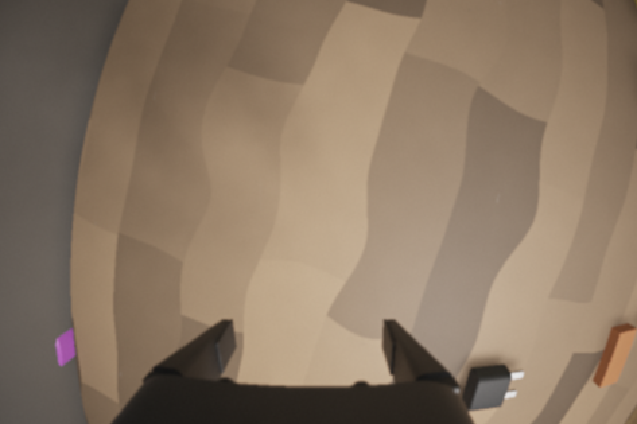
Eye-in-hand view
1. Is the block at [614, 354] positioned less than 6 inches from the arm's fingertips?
No
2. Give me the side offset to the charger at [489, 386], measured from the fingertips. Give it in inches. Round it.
Right: 5 inches
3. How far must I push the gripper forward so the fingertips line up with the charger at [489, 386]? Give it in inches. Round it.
~3 inches
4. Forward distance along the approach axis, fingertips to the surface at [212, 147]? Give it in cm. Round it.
~10 centimetres
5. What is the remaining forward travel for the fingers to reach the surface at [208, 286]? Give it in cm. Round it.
~10 centimetres
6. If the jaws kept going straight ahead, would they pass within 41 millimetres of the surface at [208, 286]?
No
